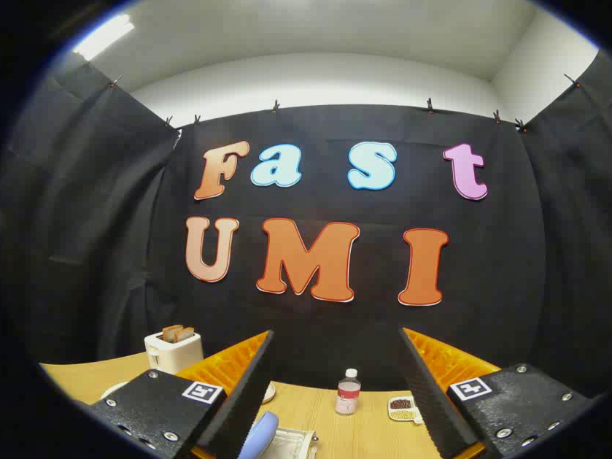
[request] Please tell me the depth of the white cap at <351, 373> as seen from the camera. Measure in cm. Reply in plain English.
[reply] Roughly 45.6 cm.
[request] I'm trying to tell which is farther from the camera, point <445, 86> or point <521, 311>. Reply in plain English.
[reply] It's point <445, 86>.
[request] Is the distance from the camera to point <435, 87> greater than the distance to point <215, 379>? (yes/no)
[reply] Yes.
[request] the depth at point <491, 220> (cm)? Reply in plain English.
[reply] Roughly 65.0 cm from the viewpoint.
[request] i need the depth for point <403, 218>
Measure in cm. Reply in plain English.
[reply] Roughly 73.9 cm from the viewpoint.
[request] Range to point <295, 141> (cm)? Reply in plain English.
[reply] The depth is 94.4 cm.
